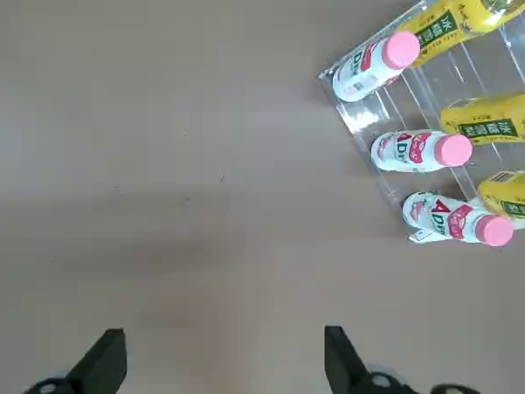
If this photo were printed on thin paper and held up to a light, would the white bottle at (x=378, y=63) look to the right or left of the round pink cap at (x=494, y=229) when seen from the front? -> Left.
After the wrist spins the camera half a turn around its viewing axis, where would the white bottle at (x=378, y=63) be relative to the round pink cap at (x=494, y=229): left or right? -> Right.
